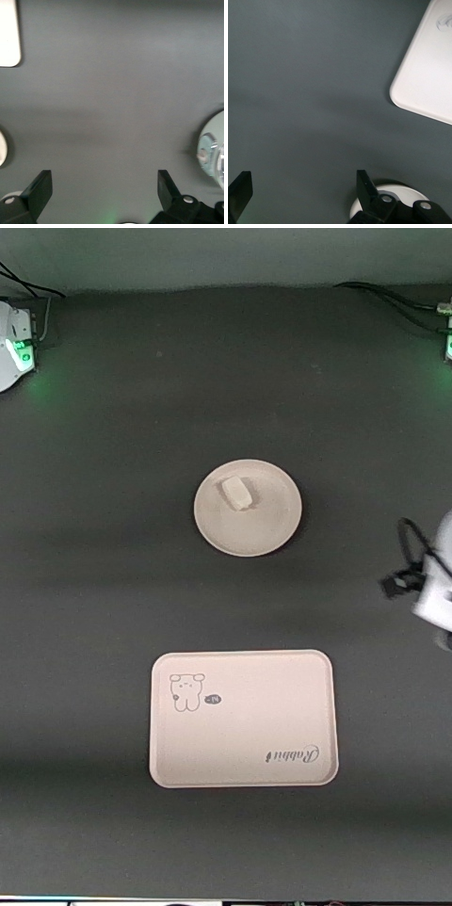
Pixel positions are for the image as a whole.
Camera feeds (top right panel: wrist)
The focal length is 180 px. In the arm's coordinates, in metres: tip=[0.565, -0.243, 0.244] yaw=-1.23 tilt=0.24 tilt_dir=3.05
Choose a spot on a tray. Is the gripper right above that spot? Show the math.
Tray: at (436, 70)
Spot straight below the gripper: (322, 108)
Gap right in the image ≈ 0.222 m
Gap up in the image ≈ 0.081 m
Image right, in the arm's axes = (cos(yaw), sin(yaw)) = (cos(-1.23), sin(-1.23)) = (0.334, -0.942)
Image up, in the arm's axes = (-sin(yaw), cos(yaw)) = (0.942, 0.334)
Move = gap right × image right + gap up × image up = 0.222 × (0.334, -0.942) + 0.081 × (0.942, 0.334) = (0.150, -0.182) m
Target = tip + move = (0.565, -0.243) + (0.150, -0.182) = (0.715, -0.425) m
Length of the move = √(0.150² + (-0.182)²) = 0.236 m
Lined up (within 0.02 m)? 0.236 ≥ 0.02, so no
